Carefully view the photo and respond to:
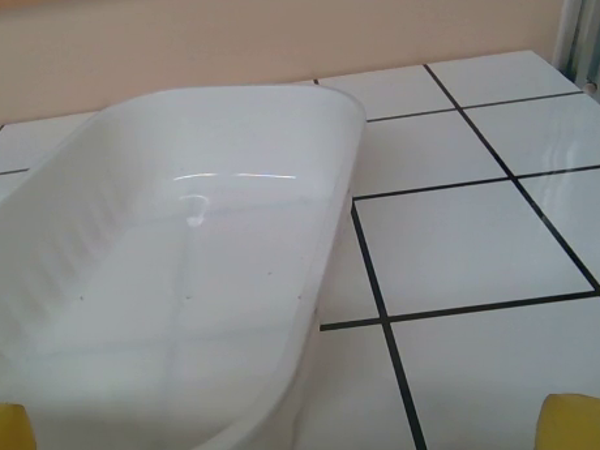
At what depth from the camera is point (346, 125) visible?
0.974ft

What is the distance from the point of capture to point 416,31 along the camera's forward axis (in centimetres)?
46.3

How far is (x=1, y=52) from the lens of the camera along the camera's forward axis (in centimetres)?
43.7

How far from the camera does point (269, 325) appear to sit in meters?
0.24

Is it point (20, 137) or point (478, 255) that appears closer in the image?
point (478, 255)

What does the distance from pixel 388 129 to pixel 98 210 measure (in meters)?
0.21

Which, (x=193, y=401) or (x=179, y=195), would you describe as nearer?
(x=193, y=401)

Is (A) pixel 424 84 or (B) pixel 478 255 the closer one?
(B) pixel 478 255

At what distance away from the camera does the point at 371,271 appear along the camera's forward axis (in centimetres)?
26.8

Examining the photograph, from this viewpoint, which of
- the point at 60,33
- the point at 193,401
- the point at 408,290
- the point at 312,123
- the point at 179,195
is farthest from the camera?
the point at 60,33

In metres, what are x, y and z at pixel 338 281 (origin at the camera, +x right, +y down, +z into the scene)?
(0.019, 0.029, 0.265)

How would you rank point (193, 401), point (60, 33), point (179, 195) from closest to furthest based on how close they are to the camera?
point (193, 401)
point (179, 195)
point (60, 33)

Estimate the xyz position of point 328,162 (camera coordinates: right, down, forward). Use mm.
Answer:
(17, -39, 324)

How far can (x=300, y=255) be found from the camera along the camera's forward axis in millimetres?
284

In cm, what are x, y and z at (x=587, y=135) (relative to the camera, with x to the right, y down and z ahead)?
(19.1, -6.0, 35.3)

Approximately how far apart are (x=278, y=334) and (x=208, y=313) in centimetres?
3.9

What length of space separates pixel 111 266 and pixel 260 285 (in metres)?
0.09

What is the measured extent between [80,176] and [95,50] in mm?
205

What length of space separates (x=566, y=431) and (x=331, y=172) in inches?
9.83

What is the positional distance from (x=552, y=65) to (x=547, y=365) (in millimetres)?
361

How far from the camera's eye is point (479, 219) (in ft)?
0.96

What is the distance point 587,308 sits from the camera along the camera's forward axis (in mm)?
236

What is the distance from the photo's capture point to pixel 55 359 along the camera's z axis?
0.24m
